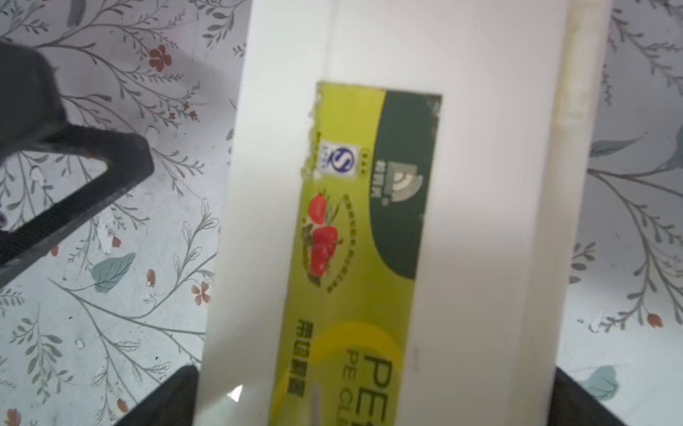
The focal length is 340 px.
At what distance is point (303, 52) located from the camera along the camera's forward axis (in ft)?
0.260

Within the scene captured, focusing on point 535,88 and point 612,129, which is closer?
point 535,88

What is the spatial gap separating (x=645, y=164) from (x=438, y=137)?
0.129 m

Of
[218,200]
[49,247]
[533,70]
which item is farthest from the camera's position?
[218,200]

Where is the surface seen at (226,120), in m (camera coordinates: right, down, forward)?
(-0.062, -0.048, 0.191)

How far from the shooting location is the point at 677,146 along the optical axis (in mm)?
134

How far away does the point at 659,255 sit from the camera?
5.38 inches

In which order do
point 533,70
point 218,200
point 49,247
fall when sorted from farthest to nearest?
point 218,200 → point 49,247 → point 533,70

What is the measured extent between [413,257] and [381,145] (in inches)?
0.98

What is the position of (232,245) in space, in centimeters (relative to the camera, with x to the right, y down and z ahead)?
(-2.6, 0.7, 8.6)

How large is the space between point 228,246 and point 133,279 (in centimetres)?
15.5

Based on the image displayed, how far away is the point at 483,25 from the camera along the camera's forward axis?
7.0 centimetres

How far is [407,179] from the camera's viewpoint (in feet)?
0.249

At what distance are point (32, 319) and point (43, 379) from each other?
35mm

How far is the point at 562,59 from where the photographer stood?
6.8 cm

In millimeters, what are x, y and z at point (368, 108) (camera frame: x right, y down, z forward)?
(6, -23, 77)

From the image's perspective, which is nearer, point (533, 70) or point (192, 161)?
point (533, 70)

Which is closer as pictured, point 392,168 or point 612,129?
point 392,168

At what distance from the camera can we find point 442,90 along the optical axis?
2.87 inches

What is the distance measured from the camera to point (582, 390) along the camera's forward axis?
80 millimetres

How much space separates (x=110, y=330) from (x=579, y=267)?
0.834 feet

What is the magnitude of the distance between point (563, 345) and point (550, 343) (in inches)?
3.72

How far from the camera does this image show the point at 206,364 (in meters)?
0.089
